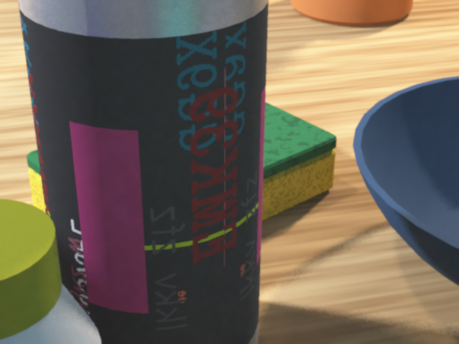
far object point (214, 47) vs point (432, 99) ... point (432, 99)
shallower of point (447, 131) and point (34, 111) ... point (34, 111)
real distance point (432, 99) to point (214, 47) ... 18.8 centimetres
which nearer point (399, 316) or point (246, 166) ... point (246, 166)
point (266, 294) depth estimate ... 29.2 centimetres
